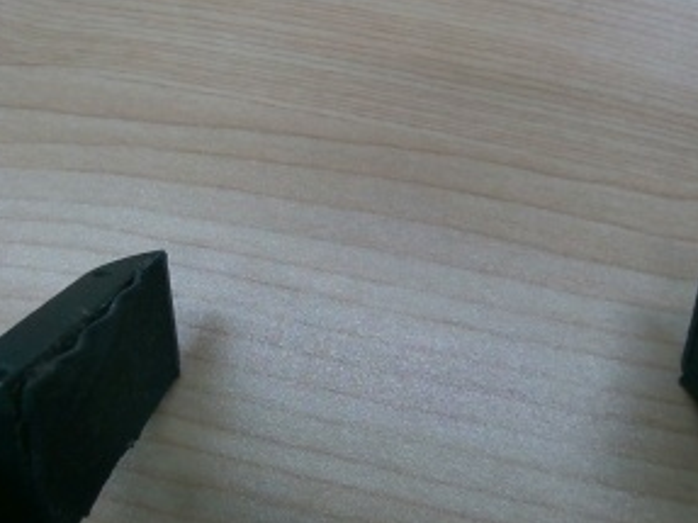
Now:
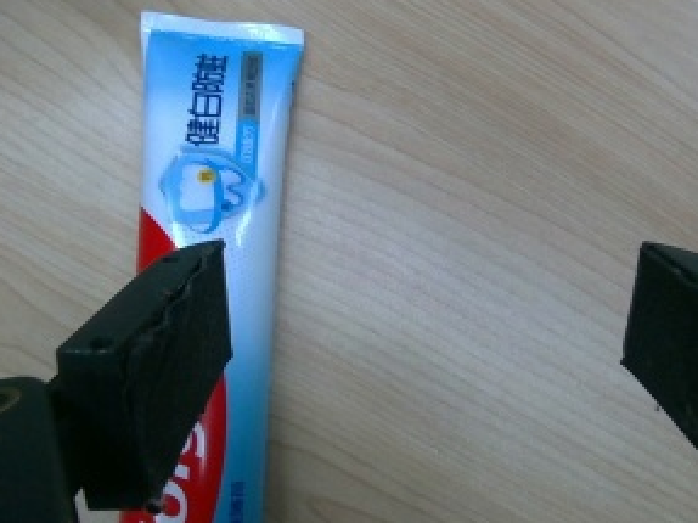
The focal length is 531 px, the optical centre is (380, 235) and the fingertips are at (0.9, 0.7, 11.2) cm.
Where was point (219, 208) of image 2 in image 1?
out of view
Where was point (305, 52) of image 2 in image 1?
out of view
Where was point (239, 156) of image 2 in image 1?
out of view
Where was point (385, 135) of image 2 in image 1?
[102, 104]
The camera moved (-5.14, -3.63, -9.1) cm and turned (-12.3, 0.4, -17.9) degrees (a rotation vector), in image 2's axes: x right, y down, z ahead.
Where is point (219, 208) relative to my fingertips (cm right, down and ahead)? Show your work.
Same point in image 1: out of view, so can't triangulate
Depth ≈ 16.3 cm
Right of the camera = (x - centre x) · depth / focal length = (219 - 380) · 16.3 / 531 = -4.9 cm
Down from the camera = (y - centre y) · depth / focal length = (208 - 235) · 16.3 / 531 = -0.8 cm
From the fingertips = (right, down, depth) - fingertips = (-4.9, -0.8, 16.3) - (0.9, 0.7, 11.2) = (-5.8, -1.5, 5.1) cm
Between the fingers? no
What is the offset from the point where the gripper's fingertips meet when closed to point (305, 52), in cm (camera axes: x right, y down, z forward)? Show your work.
Same point in image 1: out of view, so can't triangulate
Depth ≈ 20.8 cm
Right of the camera = (x - centre x) · depth / focal length = (305 - 380) · 20.8 / 531 = -2.9 cm
Down from the camera = (y - centre y) · depth / focal length = (52 - 235) · 20.8 / 531 = -7.2 cm
From the fingertips = (right, down, depth) - fingertips = (-2.9, -7.2, 20.8) - (0.9, 0.7, 11.2) = (-3.8, -7.9, 9.6) cm
Between the fingers? no
